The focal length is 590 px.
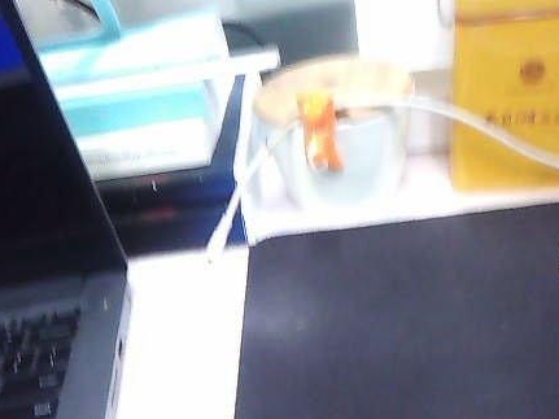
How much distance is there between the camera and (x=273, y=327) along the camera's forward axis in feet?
1.035

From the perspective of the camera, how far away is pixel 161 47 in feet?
1.505

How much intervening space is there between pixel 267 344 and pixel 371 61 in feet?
0.707

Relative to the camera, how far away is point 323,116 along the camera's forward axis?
344 millimetres

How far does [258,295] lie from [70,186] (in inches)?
4.77

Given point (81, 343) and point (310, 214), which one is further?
point (310, 214)

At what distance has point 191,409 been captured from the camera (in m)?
0.278

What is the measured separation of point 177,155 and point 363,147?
124 millimetres

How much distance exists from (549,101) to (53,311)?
0.318m

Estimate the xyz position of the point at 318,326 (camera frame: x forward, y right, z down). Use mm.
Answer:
(311, 21, 62)

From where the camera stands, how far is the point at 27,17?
55.5 centimetres

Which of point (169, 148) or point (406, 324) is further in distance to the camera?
point (169, 148)

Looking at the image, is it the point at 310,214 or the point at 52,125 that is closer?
the point at 52,125

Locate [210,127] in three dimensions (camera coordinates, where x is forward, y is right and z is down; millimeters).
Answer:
(414, -48, -57)

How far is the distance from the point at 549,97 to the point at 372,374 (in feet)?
0.672

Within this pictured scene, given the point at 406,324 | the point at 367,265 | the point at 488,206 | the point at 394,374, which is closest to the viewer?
the point at 394,374

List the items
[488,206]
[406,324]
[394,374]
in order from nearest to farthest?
[394,374], [406,324], [488,206]

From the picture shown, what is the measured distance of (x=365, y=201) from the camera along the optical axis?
39.7cm

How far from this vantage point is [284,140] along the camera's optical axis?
0.375 metres

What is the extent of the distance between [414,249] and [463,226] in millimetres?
38

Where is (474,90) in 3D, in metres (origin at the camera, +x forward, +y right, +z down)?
(0.367, 0.118, -0.072)

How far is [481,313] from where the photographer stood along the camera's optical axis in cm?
30.1

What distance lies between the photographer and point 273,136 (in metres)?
0.377
